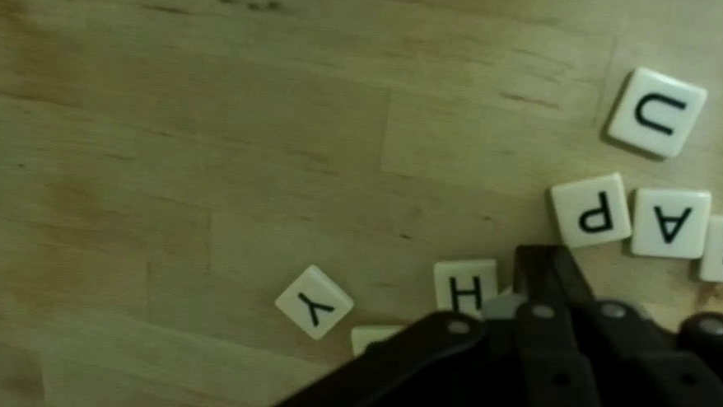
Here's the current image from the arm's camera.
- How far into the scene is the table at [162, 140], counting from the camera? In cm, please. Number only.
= 19.2
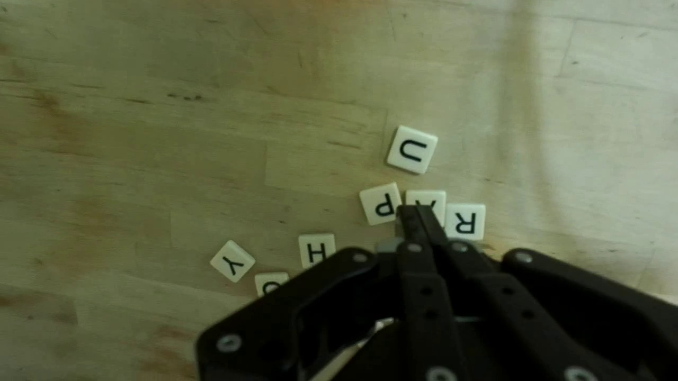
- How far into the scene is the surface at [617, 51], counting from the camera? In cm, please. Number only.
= 15.9
